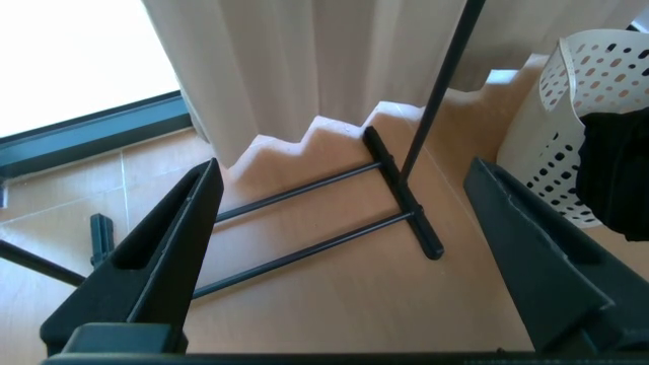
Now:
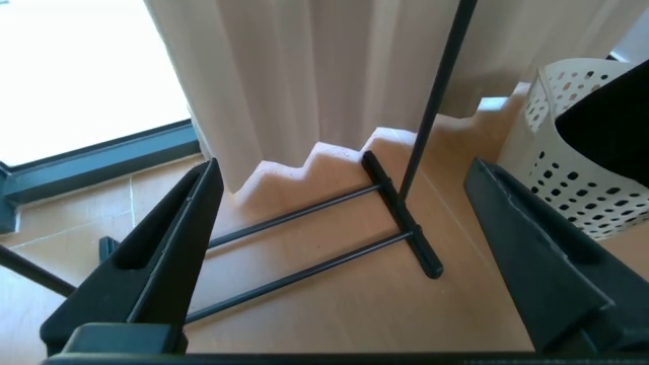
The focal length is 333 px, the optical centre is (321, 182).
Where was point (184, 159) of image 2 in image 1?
[176, 133]
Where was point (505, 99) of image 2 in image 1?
[515, 72]
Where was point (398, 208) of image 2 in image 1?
[399, 187]
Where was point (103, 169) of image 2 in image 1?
[92, 143]
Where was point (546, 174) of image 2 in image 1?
[557, 157]
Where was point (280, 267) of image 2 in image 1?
[277, 246]
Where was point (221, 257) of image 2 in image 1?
[217, 234]
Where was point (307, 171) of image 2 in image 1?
[305, 146]
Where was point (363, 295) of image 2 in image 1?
[362, 276]
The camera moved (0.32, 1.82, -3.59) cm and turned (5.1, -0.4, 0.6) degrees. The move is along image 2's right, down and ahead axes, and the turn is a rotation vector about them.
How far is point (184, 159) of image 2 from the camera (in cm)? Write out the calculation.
In image 1: (176, 133)
Lens distortion: small
With the camera's turn undone = (176, 133) rotated by (-5.1, 0.4, -0.6) degrees = (180, 165)
Parallax in y = 165 - 159 = 6 px, too small to triangulate
Estimated depth ~ 106.4 cm
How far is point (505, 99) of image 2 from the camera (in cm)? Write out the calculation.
In image 1: (515, 72)
Lens distortion: small
With the camera's turn undone = (515, 72) rotated by (-5.1, 0.4, -0.6) degrees = (512, 102)
Parallax in x = 512 - 505 = 7 px, too small to triangulate
Estimated depth ~ 122.1 cm
